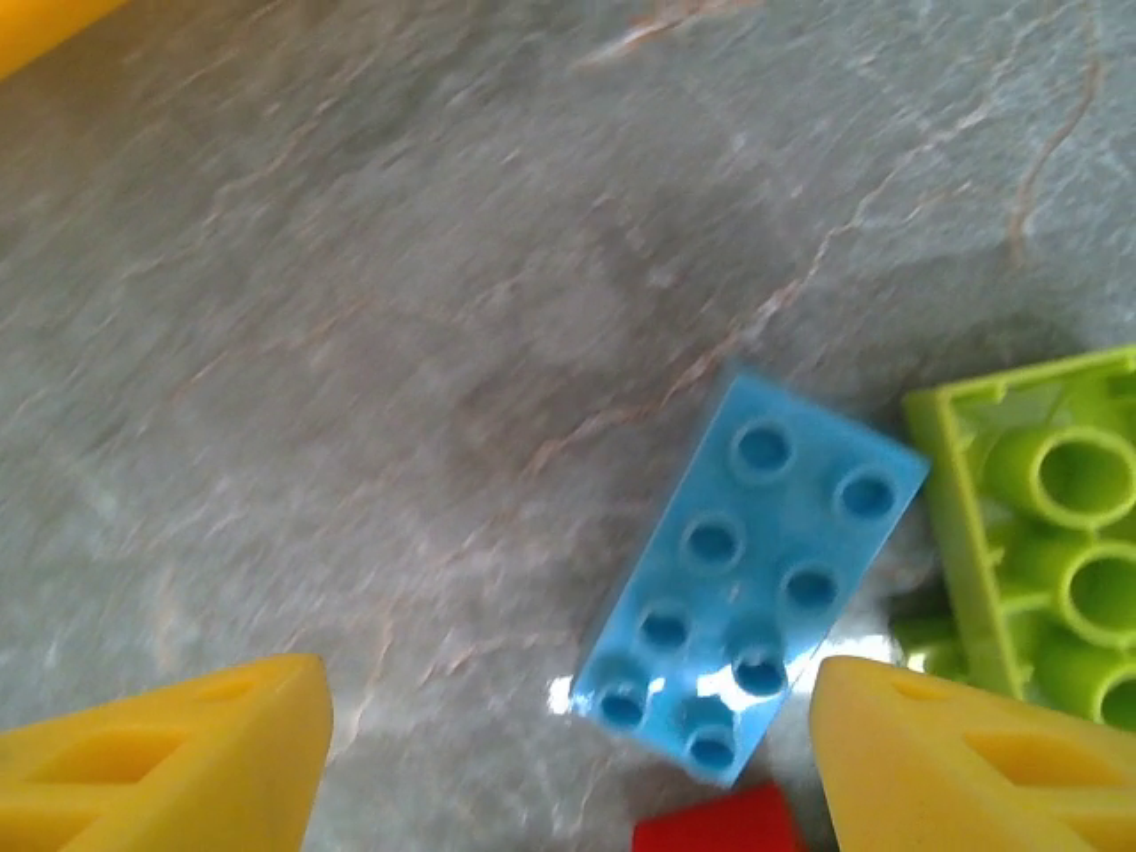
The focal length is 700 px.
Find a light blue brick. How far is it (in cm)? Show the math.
Location: (755, 568)
Edges: (652, 533), (831, 628)
Apparent size = sqrt((831 - 652)**2 + (628 - 533)**2) = 203 px
Physical size ~ 3.0 cm
Distance from the camera = focal length * physical size / apparent size = 700 * 3.0 / 203 = 10.3 cm
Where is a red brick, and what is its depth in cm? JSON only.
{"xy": [719, 826], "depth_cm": 13.5}
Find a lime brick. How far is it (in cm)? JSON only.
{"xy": [1048, 533], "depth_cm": 10.3}
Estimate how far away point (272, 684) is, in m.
0.079
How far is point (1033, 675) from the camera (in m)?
0.109
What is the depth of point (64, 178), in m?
0.132
